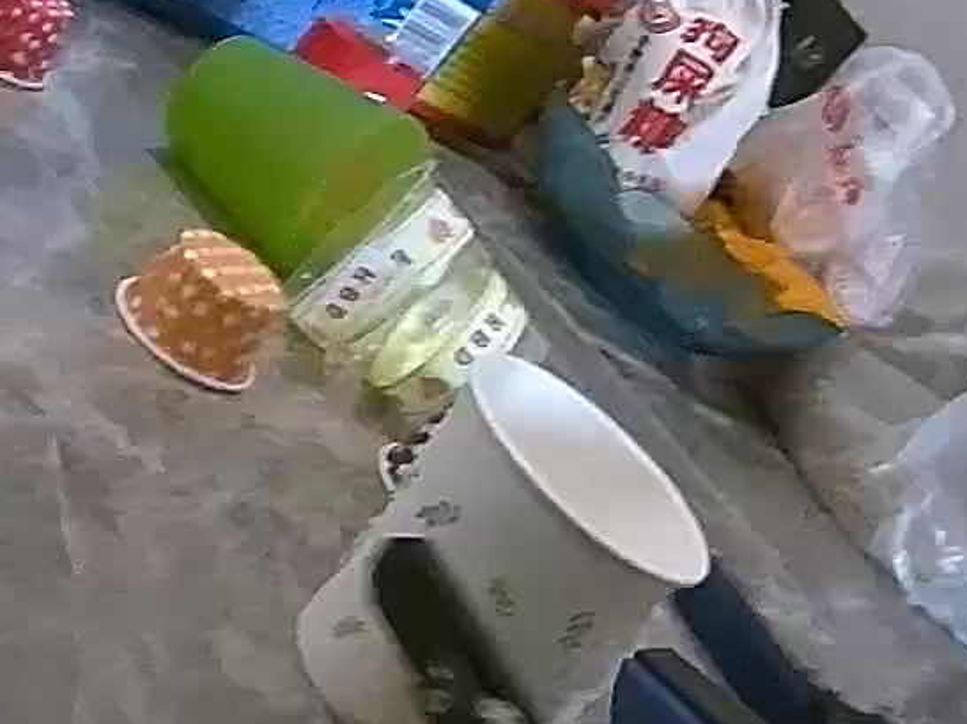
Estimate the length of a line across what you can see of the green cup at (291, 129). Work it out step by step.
Actual size: about 7.1 cm
Edge pixels: (213, 212), (340, 79)
Size in the image = sqrt((340 - 213)^2 + (212 - 79)^2) = 184 px
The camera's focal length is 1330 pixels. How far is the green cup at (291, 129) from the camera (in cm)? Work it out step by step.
Depth = focal length * actual size / size in the image = 1330 * 7.1 / 184 = 51.3 cm
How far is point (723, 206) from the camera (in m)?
0.875
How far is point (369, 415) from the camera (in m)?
0.453
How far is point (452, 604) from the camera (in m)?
0.255
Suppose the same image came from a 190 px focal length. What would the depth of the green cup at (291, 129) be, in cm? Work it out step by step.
Depth = focal length * actual size / size in the image = 190 * 7.1 / 184 = 7.3 cm
